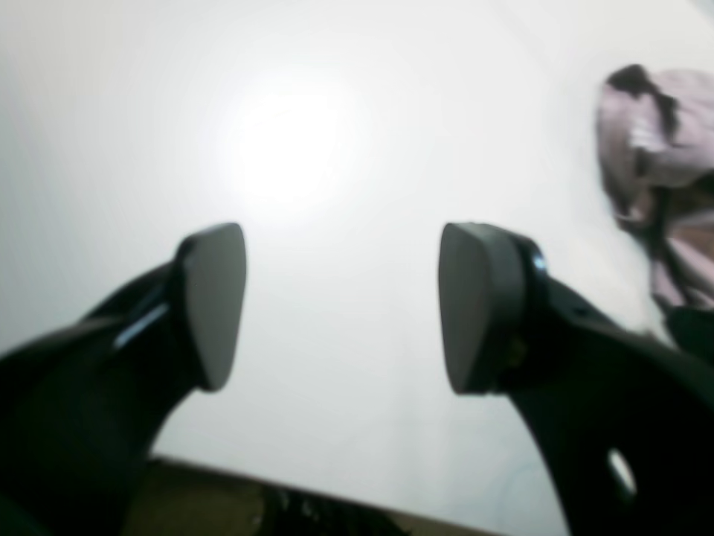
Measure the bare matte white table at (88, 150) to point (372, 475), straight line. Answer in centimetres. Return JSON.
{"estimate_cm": 25.8}

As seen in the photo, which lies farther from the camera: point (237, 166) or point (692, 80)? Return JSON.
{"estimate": "point (692, 80)"}

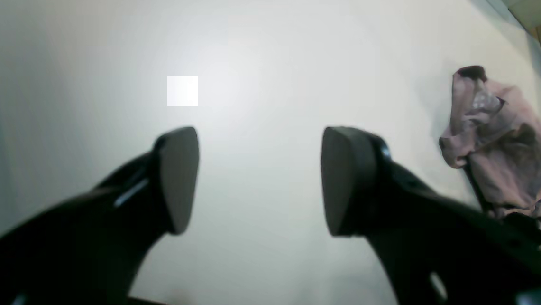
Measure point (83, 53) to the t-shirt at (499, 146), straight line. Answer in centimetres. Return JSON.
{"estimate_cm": 53.2}

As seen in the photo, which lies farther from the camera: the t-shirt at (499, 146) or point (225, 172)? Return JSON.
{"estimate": "t-shirt at (499, 146)"}

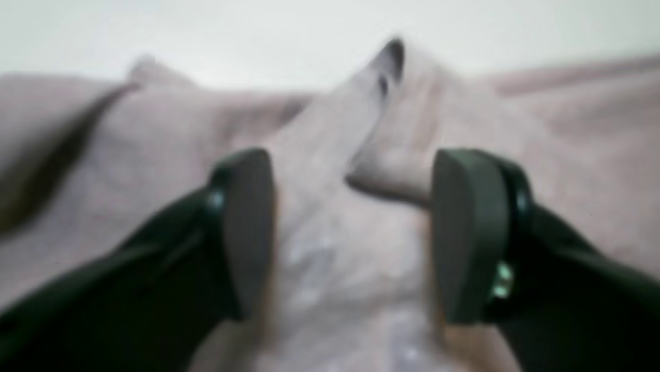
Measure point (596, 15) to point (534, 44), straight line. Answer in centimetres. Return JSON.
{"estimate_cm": 5.1}

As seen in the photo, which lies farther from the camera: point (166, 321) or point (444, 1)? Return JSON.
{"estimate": "point (444, 1)"}

